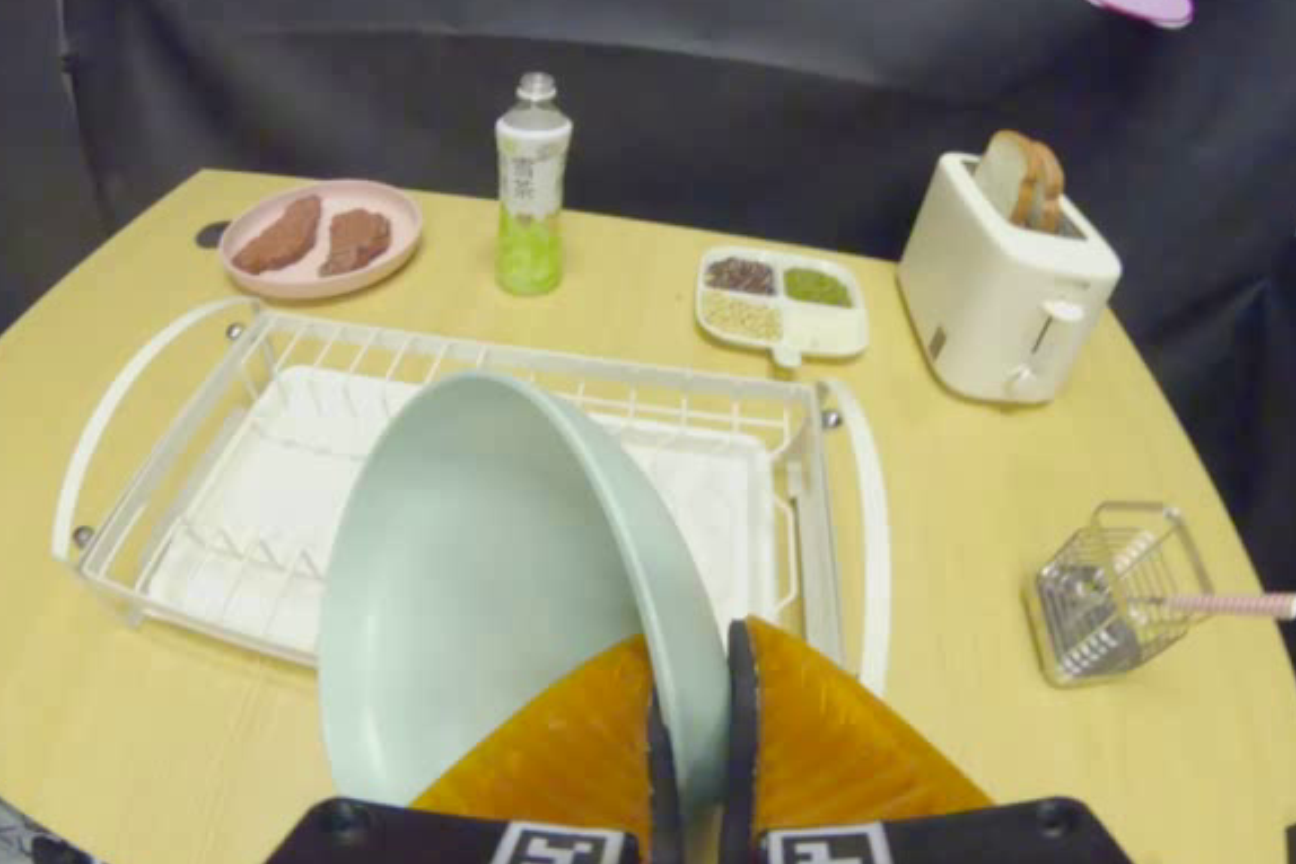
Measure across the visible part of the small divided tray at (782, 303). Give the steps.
Physical size ≈ 16.1 cm
Edge pixels: (696, 297), (868, 319)
Size in pixels = √((868 - 696)² + (319 - 297)²) = 173 px
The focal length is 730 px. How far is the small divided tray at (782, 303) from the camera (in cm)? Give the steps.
Distance = focal length · physical size / size in pixels = 730 · 16.1 / 173 = 67.9 cm
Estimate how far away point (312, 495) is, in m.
0.406
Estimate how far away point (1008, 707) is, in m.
0.356
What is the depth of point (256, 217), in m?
0.635
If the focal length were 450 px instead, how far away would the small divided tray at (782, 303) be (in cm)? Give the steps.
Distance = focal length · physical size / size in pixels = 450 · 16.1 / 173 = 41.9 cm
